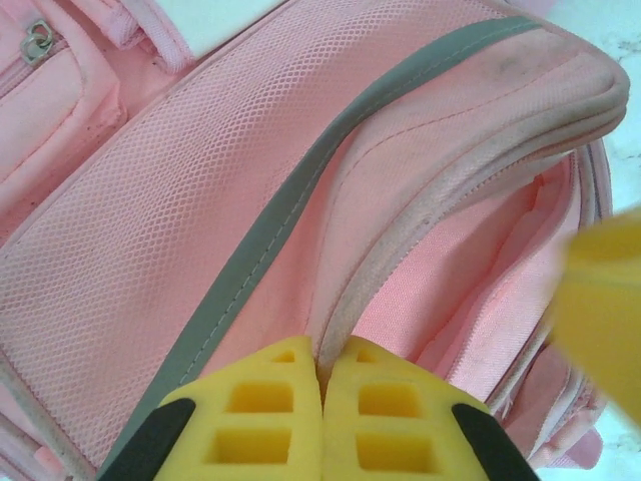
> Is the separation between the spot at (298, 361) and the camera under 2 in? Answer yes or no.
No.
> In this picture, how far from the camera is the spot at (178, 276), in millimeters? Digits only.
133
